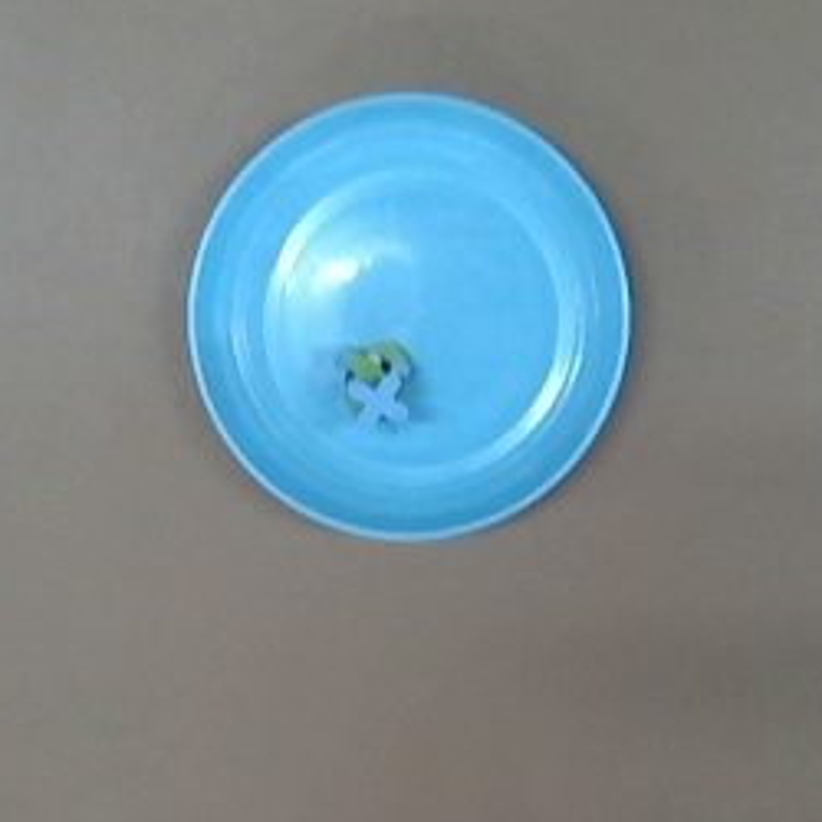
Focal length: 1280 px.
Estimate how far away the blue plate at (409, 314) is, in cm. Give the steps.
Real size ≈ 19.9 cm
Edge pixels: (411, 96), (411, 537)
Size in pixels = 537 − 96 = 441 px
Depth = focal length × real size / size in pixels = 1280 × 19.9 / 441 = 57.8 cm
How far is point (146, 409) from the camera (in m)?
0.616
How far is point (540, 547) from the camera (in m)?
0.620
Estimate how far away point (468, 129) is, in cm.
57.3
